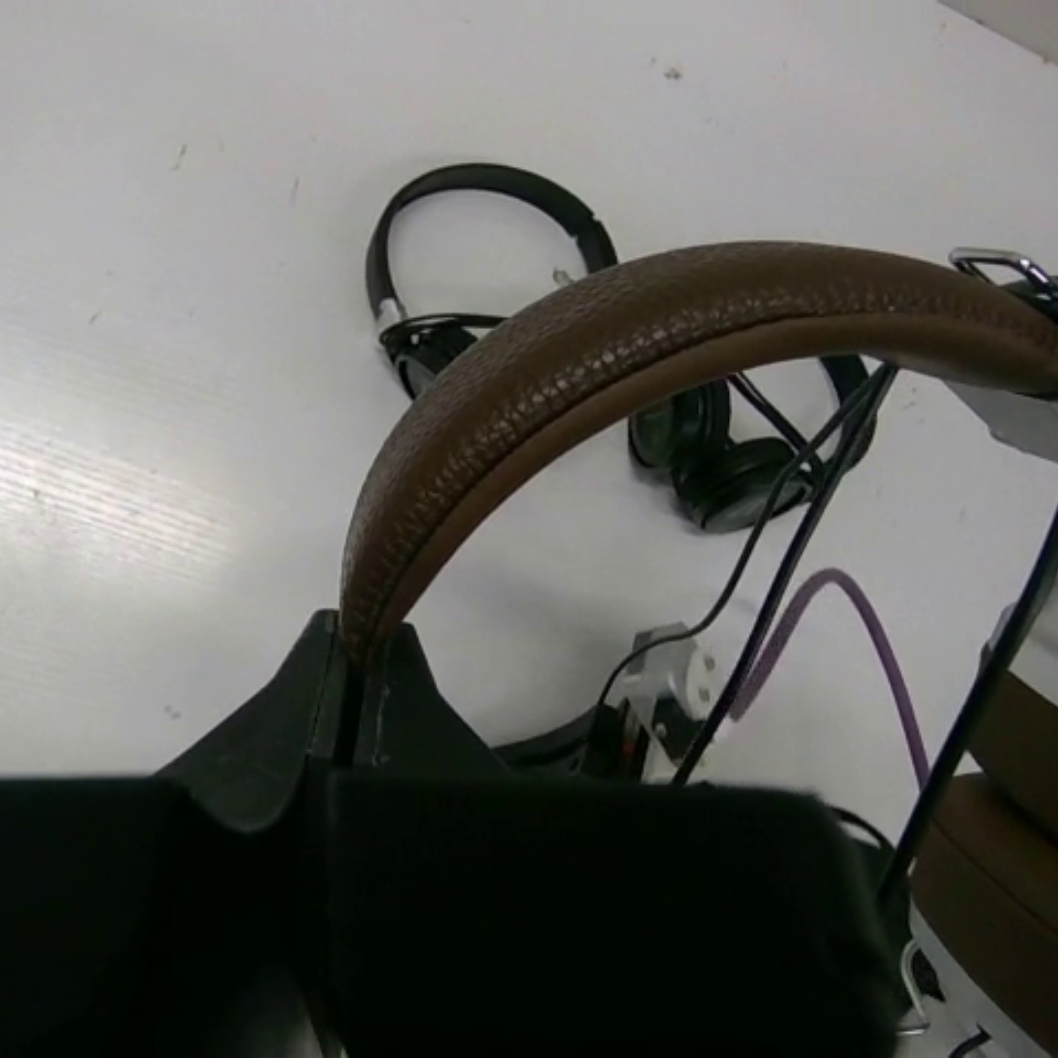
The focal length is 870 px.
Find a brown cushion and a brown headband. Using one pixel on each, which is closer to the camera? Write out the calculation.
Brown cushion: at (1010, 902), depth ≈ 15.3 cm
Brown headband: at (638, 331), depth ≈ 10.7 cm
Depths: 10.7 < 15.3
Answer: brown headband
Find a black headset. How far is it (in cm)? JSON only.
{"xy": [424, 347], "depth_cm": 45.2}
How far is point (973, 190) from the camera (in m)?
0.615
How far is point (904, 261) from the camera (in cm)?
11.0
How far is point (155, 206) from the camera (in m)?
0.468
